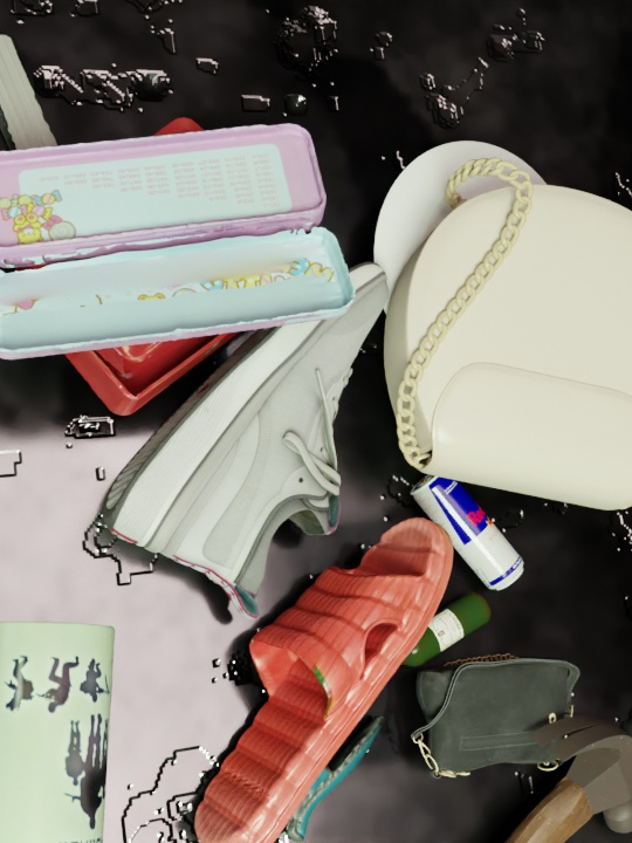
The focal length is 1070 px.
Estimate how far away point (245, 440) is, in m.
0.669
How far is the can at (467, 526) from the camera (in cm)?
77.0
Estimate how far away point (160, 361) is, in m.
0.660
